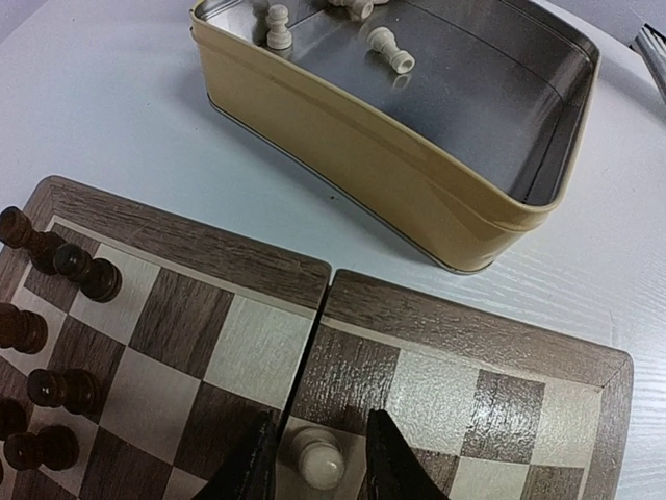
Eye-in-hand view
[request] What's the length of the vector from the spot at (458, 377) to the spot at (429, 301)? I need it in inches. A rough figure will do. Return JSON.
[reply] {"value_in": 1}
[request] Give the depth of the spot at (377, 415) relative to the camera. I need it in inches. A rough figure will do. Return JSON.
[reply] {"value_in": 3}
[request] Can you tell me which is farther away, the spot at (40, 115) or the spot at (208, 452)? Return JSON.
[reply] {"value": "spot at (40, 115)"}
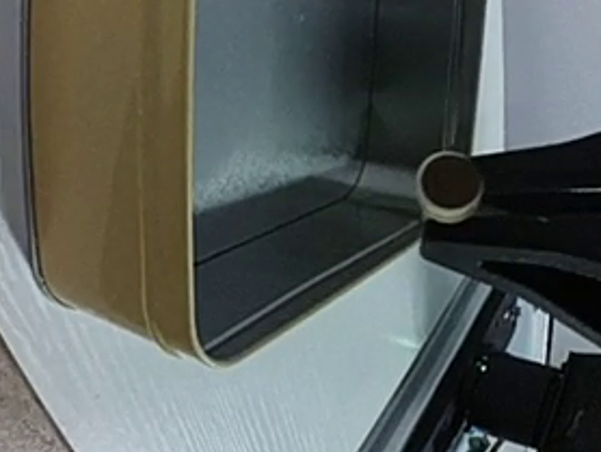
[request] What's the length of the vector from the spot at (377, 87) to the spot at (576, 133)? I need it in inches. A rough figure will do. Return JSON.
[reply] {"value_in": 11}
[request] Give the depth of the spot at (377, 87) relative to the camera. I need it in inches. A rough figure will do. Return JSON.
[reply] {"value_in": 13}
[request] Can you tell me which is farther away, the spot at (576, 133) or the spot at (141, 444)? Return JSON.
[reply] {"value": "spot at (576, 133)"}
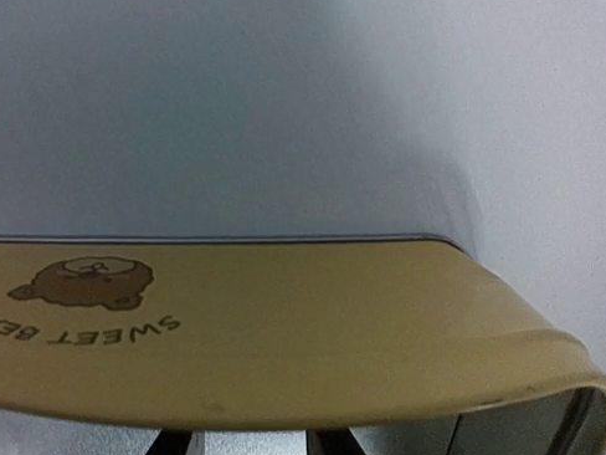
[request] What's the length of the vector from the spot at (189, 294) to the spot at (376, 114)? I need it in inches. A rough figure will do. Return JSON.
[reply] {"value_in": 2}
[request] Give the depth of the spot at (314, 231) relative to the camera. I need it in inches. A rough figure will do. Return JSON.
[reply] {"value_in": 4}
